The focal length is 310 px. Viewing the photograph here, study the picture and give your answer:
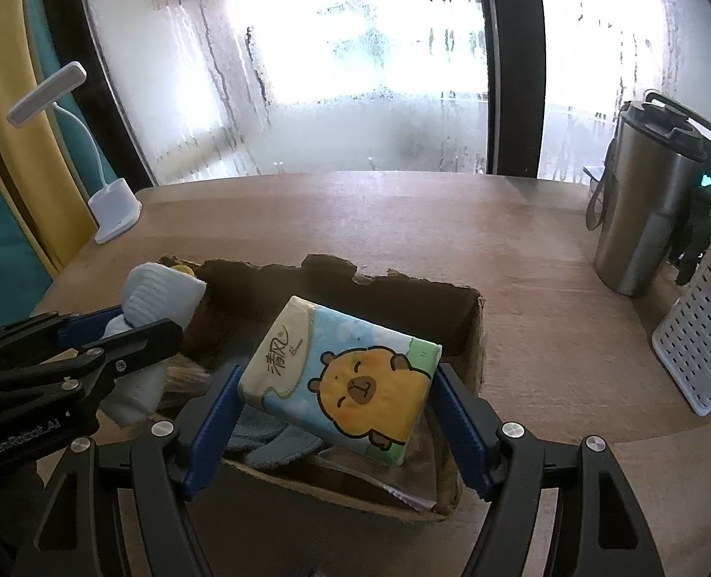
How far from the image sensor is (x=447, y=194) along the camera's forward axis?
36.1 cm

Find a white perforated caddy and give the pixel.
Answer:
[704, 336]

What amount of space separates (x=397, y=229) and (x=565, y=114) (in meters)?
0.301

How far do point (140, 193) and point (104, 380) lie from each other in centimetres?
65.1

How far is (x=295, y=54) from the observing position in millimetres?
363

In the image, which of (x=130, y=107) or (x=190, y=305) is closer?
(x=190, y=305)

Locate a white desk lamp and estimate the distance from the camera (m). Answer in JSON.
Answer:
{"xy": [112, 205], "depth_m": 0.424}

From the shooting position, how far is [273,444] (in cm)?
14.7

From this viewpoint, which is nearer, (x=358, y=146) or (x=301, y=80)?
(x=301, y=80)

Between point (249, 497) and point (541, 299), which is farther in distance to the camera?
point (541, 299)

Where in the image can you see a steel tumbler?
[644,205]

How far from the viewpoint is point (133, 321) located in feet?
0.416

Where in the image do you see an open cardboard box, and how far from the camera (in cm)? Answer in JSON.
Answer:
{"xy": [475, 347], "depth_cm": 15.2}

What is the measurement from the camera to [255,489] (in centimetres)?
16.5

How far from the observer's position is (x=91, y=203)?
0.408m

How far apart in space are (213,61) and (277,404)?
1.818ft

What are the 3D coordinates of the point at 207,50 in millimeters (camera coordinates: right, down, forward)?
(-244, -405, 365)

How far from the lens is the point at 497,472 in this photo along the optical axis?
0.212ft

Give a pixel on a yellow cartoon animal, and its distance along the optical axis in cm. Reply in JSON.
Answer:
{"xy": [341, 377], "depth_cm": 10.2}

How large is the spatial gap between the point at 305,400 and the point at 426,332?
0.117 metres

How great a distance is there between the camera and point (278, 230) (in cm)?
35.8

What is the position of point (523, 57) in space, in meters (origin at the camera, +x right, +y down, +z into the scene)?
(0.214, -0.283, 0.262)
